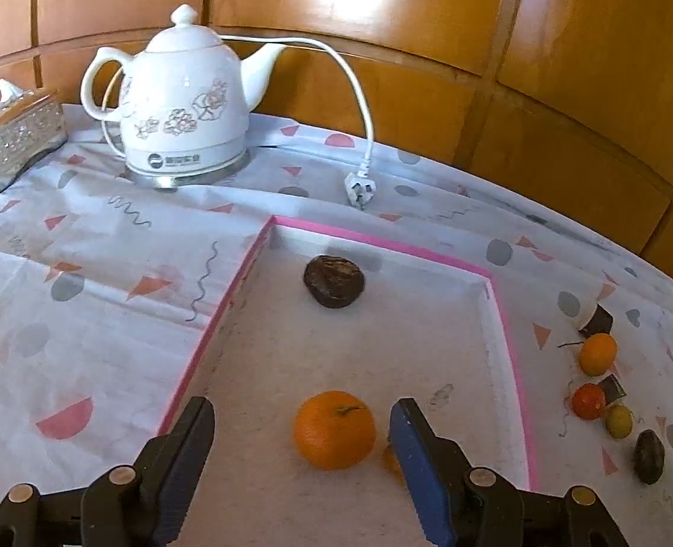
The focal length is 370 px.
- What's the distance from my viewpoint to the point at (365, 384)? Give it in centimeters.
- Close to 21.1 centimeters.
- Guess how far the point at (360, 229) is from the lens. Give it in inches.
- Maybe 12.9 inches.
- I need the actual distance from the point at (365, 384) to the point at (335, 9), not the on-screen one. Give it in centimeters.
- roughly 43.2 centimeters
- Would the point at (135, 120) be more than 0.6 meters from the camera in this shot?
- no
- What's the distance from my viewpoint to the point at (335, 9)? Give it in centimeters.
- 37.3 centimeters.
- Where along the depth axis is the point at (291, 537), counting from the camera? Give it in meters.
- Somewhere near 0.135 meters.
